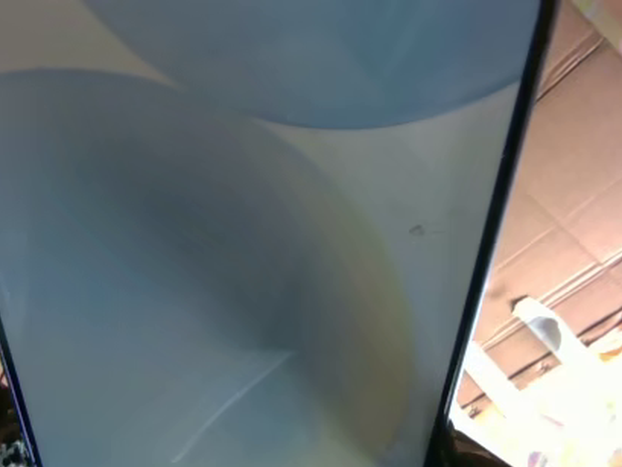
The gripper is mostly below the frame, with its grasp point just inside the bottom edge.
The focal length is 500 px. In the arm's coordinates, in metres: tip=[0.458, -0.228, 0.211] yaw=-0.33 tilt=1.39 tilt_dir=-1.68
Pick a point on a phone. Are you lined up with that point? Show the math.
Phone: pixel (230, 160)
Going straight down, the gripper lands at: (235, 449)
Gap right in the image ≈ 0.039 m
Gap up in the image ≈ 0.022 m
Image right, in the arm's axes = (cos(yaw), sin(yaw)) = (cos(-0.33), sin(-0.33)) = (0.946, -0.324)
Image up, in the arm's axes = (-sin(yaw), cos(yaw)) = (0.324, 0.946)
Move = gap right × image right + gap up × image up = 0.039 × (0.946, -0.324) + 0.022 × (0.324, 0.946) = (0.044, 0.008) m
Target = tip + move = (0.458, -0.228) + (0.044, 0.008) = (0.502, -0.220) m
Length of the move = √(0.044² + 0.008²) = 0.045 m
Lined up (within 0.02 m)? 0.045 ≥ 0.02, so no
